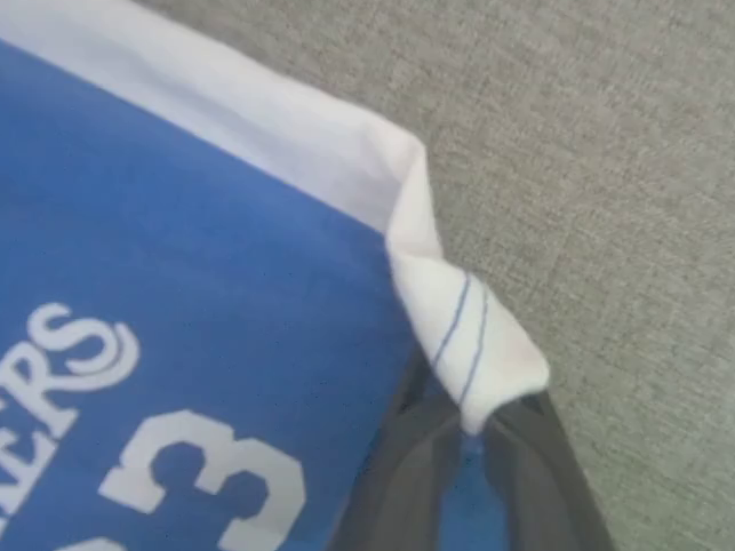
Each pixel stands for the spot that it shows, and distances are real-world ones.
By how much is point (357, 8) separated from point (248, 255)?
0.167 ft

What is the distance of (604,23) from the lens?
0.10 meters

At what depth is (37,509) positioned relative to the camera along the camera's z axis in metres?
0.10

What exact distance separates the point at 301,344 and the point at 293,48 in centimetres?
5.5

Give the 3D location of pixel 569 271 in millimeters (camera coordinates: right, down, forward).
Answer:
(38, -1, 101)

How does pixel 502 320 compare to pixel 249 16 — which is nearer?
pixel 502 320

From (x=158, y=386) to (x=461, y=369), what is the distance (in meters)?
0.05

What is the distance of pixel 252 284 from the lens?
10.0cm

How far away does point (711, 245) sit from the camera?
99 millimetres

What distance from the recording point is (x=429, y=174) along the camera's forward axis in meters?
0.10

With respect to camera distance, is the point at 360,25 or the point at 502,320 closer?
the point at 502,320

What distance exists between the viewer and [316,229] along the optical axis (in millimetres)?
100

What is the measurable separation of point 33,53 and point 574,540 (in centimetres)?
11.4

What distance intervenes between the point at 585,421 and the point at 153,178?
3.45 inches

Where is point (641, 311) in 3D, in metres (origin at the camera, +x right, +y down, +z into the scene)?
(0.051, 0.007, 0.099)

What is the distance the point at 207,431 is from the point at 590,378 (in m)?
0.07

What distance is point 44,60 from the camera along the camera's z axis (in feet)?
0.34

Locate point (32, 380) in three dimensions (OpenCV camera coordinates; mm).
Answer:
(-54, 17, 98)

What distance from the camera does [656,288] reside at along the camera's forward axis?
9.9cm

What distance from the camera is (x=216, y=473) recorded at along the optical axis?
3.76 inches
